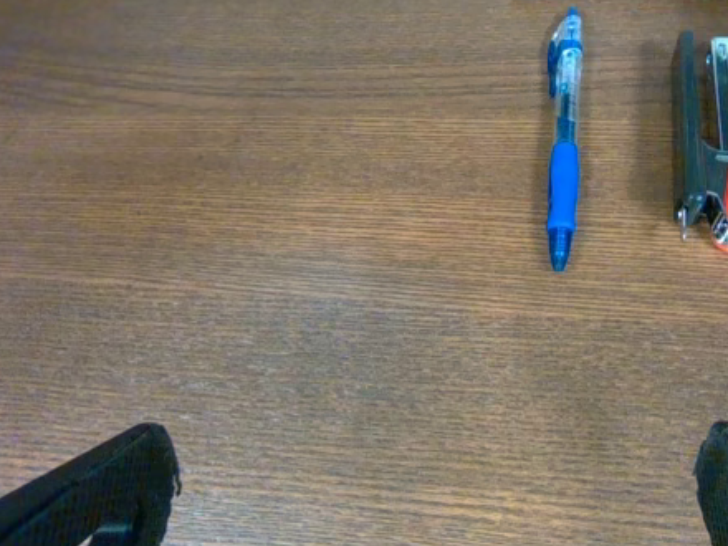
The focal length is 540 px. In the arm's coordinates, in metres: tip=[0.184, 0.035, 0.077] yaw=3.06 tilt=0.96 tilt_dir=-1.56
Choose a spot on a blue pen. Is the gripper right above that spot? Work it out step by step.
Blue pen: pixel (565, 48)
Spot straight below the gripper: (474, 495)
Error right in the picture ≈ 0.047 m
Error up in the picture ≈ 0.191 m
Picture right, in the arm's axes = (cos(yaw), sin(yaw)) = (cos(3.06), sin(3.06)) = (-0.997, 0.082)
Picture up, in the arm's axes = (-sin(yaw), cos(yaw)) = (-0.082, -0.997)
Move = error right × picture right + error up × picture up = 0.047 × (-0.997, 0.082) + 0.191 × (-0.082, -0.997) = (-0.063, -0.187) m
Goal = tip + move = (0.184, 0.035) + (-0.063, -0.187) = (0.121, -0.152) m
Length of the move = √((-0.063)² + (-0.187)²) = 0.197 m
Lined up (within 0.02 m)? 0.197 ≥ 0.02, so no
